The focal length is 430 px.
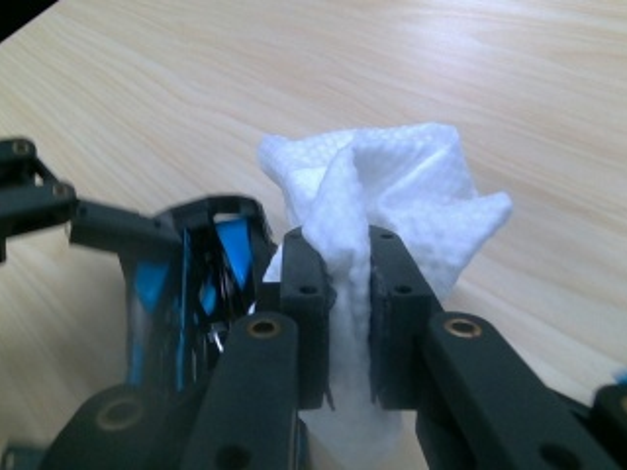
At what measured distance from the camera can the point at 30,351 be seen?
0.669 feet

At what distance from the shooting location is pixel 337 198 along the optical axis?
8.8 centimetres

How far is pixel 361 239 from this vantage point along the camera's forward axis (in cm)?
8.3

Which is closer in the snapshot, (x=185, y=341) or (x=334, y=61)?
(x=185, y=341)

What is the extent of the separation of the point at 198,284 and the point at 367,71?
0.540 ft

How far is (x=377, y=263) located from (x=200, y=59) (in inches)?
10.77

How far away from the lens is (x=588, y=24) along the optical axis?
0.231 metres

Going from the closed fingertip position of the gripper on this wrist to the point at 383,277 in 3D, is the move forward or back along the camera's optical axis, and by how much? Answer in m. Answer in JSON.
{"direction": "back", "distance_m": 0.039}

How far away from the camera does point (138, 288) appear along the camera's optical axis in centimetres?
17.3

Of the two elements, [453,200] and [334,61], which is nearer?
[453,200]

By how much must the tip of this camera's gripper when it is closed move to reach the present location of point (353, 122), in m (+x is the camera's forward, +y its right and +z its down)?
(0.121, 0.016, -0.068)

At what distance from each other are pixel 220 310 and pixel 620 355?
140 millimetres

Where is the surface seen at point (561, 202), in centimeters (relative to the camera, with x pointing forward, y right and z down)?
(18.1, 10.4, -1.4)

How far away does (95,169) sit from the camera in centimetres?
26.5

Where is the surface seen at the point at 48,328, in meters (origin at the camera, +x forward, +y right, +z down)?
(0.209, -0.133, 0.047)

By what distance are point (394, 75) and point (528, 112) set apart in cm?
7.5

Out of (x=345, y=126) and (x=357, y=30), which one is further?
(x=357, y=30)

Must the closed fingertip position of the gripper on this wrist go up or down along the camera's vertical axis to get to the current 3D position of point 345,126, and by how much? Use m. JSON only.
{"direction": "up", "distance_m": 0.066}

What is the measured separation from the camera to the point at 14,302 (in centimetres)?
22.3

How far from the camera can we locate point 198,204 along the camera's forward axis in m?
0.184

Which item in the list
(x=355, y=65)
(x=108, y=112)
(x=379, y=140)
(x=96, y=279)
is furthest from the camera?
(x=108, y=112)

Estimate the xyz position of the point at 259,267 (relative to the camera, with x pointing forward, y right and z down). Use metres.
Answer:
(0.164, -0.021, 0.012)

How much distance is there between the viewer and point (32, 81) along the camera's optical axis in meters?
0.344

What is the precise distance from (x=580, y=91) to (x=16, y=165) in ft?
0.818

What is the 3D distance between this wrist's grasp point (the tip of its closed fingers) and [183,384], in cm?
6.9

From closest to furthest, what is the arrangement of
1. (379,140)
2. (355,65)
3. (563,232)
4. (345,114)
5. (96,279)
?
(379,140), (563,232), (96,279), (345,114), (355,65)

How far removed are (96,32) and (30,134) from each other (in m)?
0.118
